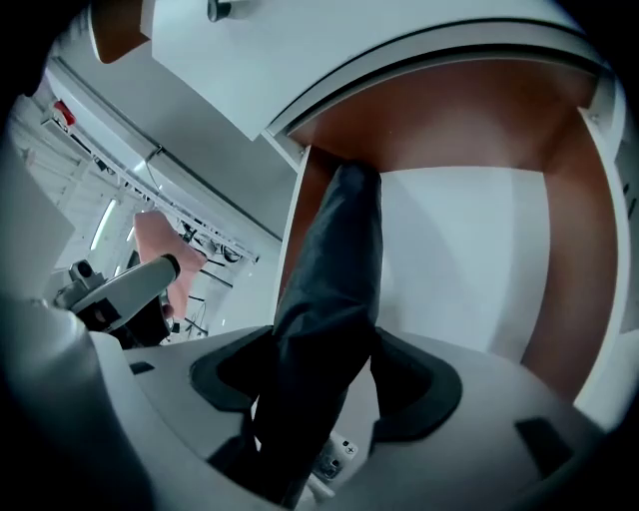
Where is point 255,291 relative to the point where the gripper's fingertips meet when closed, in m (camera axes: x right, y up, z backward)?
(-0.411, -0.189, -0.790)

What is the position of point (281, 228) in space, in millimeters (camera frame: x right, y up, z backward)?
(-149, 97, -549)

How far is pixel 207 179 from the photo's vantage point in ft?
1.131

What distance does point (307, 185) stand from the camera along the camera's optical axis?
0.178 metres

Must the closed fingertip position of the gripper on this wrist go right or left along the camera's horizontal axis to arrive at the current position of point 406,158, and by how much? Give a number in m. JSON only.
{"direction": "right", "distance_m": 0.116}

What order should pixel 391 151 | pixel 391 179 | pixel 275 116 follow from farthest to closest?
pixel 391 179 > pixel 391 151 > pixel 275 116

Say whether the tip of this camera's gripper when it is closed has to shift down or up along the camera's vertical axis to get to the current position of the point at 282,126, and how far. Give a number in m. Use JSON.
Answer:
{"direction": "up", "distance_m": 0.176}

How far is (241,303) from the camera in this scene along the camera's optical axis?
0.929 metres

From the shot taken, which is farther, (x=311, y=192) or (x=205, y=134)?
(x=205, y=134)

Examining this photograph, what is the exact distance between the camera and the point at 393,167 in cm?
18.1

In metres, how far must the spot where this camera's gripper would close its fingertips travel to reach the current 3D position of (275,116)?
0.181

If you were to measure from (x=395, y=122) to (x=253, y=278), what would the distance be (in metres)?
1.066

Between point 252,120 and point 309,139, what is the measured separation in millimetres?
74

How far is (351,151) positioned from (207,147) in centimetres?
44.0

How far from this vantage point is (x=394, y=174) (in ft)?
0.617

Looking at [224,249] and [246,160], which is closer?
[246,160]

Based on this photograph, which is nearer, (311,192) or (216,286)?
(311,192)

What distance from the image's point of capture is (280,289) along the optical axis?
172mm

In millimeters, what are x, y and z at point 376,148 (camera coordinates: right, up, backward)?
(69, 130, -157)

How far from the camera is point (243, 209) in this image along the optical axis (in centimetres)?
44.0

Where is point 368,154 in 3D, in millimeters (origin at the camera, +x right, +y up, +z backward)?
(62, 130, -170)

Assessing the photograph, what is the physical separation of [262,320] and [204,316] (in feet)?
3.188

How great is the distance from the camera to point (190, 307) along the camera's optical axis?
4.802 feet

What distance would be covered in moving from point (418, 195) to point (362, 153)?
8.9cm

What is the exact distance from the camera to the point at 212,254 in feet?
6.082

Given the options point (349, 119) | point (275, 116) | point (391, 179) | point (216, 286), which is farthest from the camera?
point (216, 286)

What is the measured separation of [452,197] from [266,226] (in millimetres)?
508
